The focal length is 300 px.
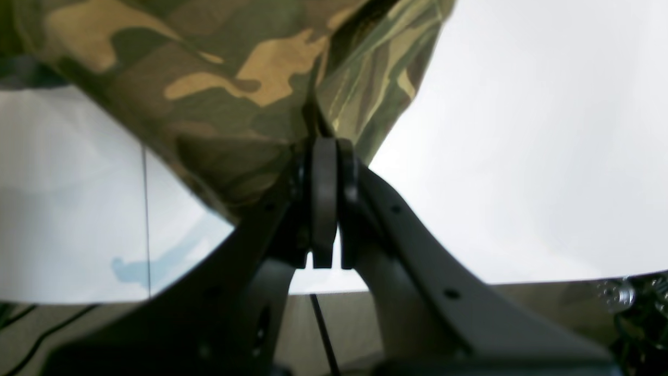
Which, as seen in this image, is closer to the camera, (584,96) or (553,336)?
(553,336)

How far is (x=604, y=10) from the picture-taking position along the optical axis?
0.691 ft

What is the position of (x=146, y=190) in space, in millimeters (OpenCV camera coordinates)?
(-105, 1, 165)

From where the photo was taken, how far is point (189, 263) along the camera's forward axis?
18.6 centimetres

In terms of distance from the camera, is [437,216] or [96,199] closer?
[96,199]

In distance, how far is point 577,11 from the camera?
205 millimetres

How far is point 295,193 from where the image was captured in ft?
0.296

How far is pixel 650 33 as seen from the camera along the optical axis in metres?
0.231

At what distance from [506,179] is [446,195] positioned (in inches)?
2.18

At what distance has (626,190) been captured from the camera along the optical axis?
0.947ft

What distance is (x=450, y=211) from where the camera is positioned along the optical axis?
0.764 feet

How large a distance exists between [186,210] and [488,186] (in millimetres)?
218

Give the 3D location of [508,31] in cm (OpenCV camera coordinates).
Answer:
(11.4, -10.3, 19.5)

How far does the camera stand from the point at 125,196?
0.533ft

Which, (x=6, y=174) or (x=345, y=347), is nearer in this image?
(x=6, y=174)

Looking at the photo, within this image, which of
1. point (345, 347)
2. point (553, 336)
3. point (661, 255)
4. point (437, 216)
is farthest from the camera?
point (345, 347)

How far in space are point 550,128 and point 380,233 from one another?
230 millimetres

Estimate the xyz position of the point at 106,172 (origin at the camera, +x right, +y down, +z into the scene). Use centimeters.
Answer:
(-12.1, -0.8, 15.6)

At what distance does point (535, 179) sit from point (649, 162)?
143 mm

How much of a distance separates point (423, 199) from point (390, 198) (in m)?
0.145

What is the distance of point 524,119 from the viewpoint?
0.733ft

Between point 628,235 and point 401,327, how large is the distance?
388 mm

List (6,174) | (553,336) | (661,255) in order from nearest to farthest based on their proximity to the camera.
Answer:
1. (553,336)
2. (6,174)
3. (661,255)
